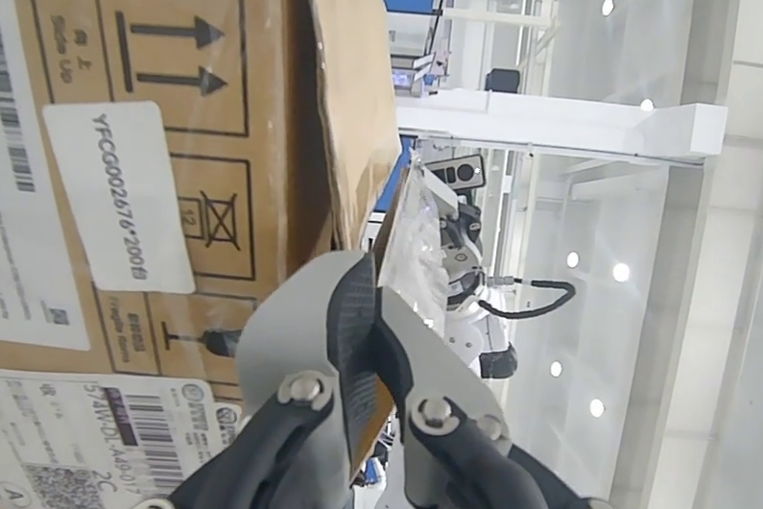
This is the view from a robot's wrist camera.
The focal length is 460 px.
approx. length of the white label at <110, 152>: 0.049 m
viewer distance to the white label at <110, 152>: 0.109 m
